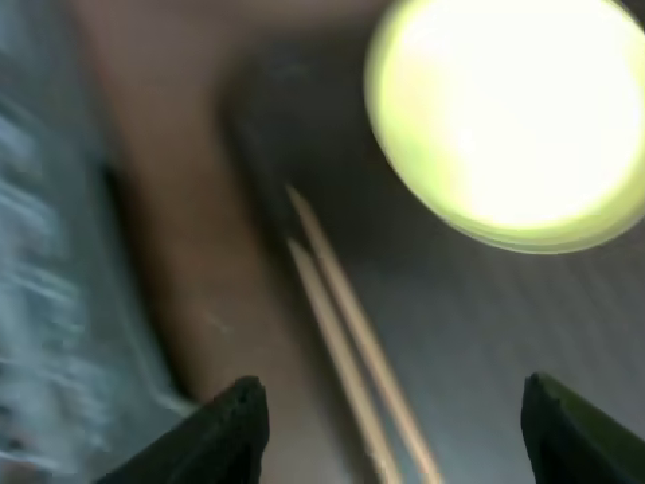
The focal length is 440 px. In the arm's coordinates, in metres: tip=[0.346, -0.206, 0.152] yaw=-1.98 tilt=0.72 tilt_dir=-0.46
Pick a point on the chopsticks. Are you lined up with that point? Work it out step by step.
Chopsticks: at (336, 335)
Spot straight below the gripper: (372, 373)
Offset right in the image ≈ -0.021 m
Offset up in the image ≈ 0.020 m
Image right, in the arm's axes = (cos(yaw), sin(yaw)) = (cos(-1.98), sin(-1.98)) = (-0.398, -0.917)
Image up, in the arm's axes = (-sin(yaw), cos(yaw)) = (0.917, -0.398)
Move = offset right * image right + offset up * image up = -0.021 * (-0.398, -0.917) + 0.020 * (0.917, -0.398) = (0.027, 0.011) m
Target = tip + move = (0.346, -0.206) + (0.027, 0.011) = (0.373, -0.195) m
Length of the move = sqrt(0.027^2 + 0.011^2) = 0.029 m
Lined up (within 0.02 m)? 0.029 >= 0.02, so no
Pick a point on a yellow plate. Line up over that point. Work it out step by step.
Yellow plate: at (520, 121)
Spot straight below the gripper: (372, 373)
Offset right in the image ≈ 0.092 m
Offset up in the image ≈ 0.157 m
Image right, in the arm's axes = (cos(yaw), sin(yaw)) = (cos(-1.98), sin(-1.98)) = (-0.398, -0.917)
Image up, in the arm's axes = (-sin(yaw), cos(yaw)) = (0.917, -0.398)
Move = offset right * image right + offset up * image up = 0.092 * (-0.398, -0.917) + 0.157 * (0.917, -0.398) = (0.107, -0.147) m
Target = tip + move = (0.346, -0.206) + (0.107, -0.147) = (0.453, -0.353) m
Length of the move = sqrt(0.107^2 + (-0.147)^2) = 0.182 m
Lined up before moving (within 0.02 m)? 0.182 >= 0.02, so no
